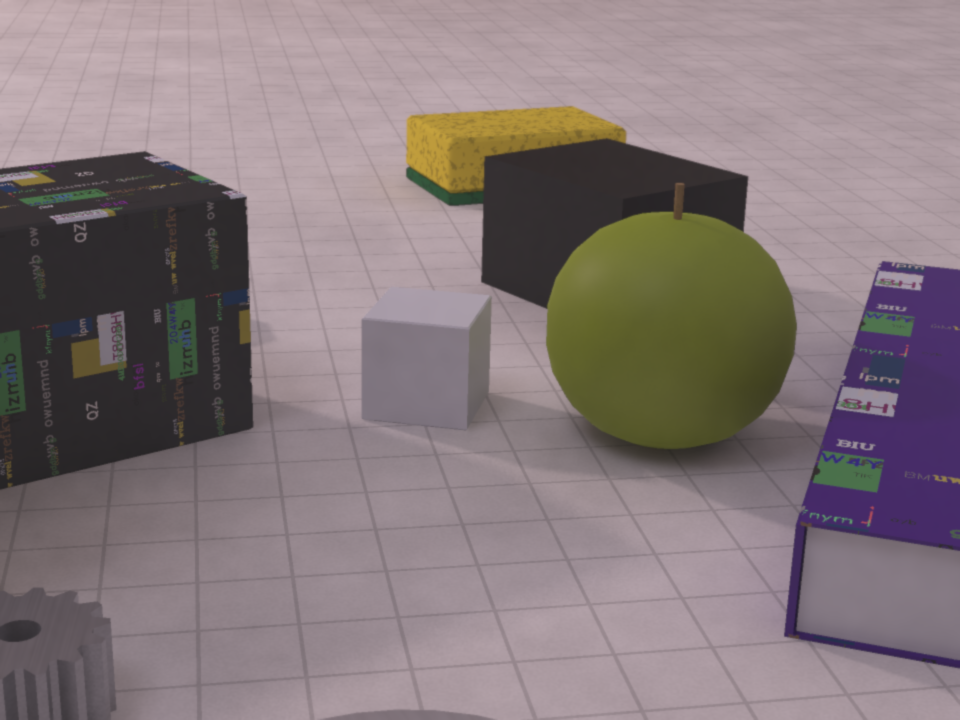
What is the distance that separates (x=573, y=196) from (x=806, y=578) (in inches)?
9.13

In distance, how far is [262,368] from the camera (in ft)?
1.67

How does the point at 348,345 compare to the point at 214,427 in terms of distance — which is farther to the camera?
the point at 348,345

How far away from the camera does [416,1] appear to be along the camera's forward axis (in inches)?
55.44

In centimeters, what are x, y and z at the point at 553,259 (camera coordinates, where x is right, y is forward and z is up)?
(2.7, 56.7, 3.7)

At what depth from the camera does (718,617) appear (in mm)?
362

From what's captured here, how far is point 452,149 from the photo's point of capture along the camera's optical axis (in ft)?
2.31

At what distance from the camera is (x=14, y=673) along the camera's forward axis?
295mm

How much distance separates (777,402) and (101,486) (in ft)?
0.69

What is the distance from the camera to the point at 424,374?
0.46m

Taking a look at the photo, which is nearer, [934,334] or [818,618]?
[818,618]

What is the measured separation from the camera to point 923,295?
0.50 m

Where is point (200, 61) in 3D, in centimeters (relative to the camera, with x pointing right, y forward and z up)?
(-19.5, 107.3, 20.8)

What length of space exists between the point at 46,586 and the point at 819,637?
0.18m

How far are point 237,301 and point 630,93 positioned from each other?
0.60 metres

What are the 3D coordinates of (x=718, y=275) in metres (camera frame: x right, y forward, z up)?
(0.065, 0.421, 0.023)

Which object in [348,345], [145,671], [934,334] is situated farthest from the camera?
[348,345]

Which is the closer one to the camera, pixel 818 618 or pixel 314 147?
pixel 818 618

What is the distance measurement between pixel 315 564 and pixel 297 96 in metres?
0.62

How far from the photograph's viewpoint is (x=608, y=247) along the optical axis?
1.422 feet

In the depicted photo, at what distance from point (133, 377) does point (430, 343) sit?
87 millimetres

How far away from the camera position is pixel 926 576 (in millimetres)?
340

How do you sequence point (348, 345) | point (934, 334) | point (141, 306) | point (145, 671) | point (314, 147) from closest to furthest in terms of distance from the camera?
point (145, 671)
point (141, 306)
point (934, 334)
point (348, 345)
point (314, 147)
